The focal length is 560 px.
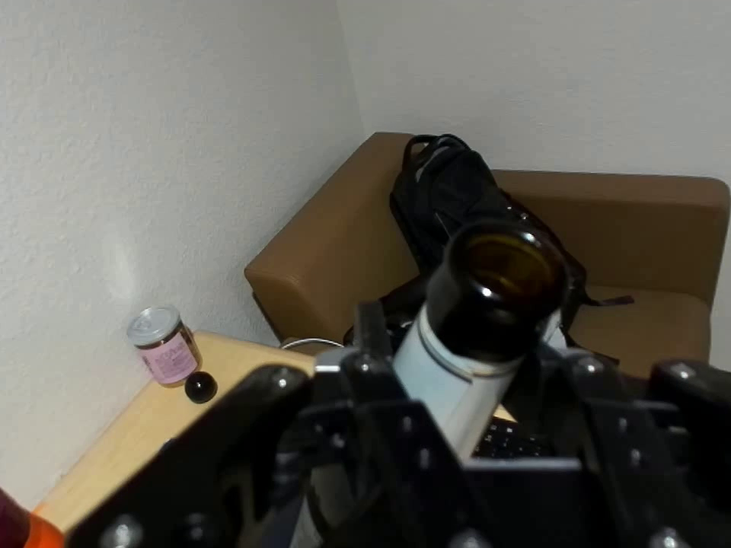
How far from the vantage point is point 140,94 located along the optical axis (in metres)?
0.86

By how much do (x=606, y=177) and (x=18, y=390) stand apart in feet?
4.00

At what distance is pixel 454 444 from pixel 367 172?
3.625 ft

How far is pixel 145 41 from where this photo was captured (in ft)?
2.81

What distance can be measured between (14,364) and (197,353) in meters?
0.28

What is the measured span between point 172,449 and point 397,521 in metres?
0.04

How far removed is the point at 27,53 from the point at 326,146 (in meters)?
0.73

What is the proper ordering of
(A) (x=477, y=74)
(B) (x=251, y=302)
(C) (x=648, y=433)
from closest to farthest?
(C) (x=648, y=433) → (B) (x=251, y=302) → (A) (x=477, y=74)

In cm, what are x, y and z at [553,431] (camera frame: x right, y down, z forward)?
(3.7, 3.1, 11.5)

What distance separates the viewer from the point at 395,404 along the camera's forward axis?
0.10 meters

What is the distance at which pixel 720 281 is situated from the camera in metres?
1.38

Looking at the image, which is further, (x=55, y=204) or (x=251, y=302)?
(x=251, y=302)

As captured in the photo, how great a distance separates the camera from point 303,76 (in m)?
1.23

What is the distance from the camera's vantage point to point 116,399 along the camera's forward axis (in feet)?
2.89

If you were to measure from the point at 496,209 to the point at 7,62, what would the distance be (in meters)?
0.89

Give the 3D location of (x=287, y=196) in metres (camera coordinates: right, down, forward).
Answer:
(-0.173, -0.171, 1.226)

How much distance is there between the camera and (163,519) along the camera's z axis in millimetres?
81

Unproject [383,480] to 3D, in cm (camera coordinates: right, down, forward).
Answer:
(0.3, 3.2, 8.8)

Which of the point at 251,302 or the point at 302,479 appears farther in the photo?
the point at 251,302

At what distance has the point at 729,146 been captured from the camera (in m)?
1.18

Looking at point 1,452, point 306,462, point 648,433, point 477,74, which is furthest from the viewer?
point 477,74

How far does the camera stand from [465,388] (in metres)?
0.13

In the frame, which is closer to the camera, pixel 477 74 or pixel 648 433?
pixel 648 433
